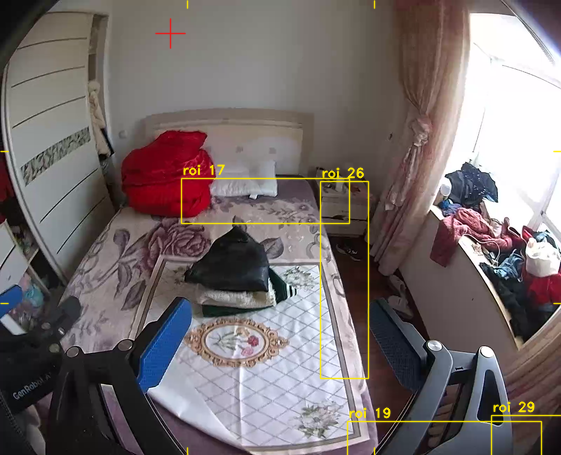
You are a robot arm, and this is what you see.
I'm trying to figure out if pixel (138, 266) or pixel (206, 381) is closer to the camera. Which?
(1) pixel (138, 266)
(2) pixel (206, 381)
2
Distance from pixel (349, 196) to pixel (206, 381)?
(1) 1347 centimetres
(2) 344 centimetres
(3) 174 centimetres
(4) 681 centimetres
3
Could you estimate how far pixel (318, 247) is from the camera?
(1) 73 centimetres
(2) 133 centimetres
2
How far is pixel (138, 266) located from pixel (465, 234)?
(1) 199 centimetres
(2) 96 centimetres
1
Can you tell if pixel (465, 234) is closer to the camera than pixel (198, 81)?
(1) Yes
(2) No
1
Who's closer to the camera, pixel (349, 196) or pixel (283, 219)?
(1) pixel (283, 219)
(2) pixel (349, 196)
1
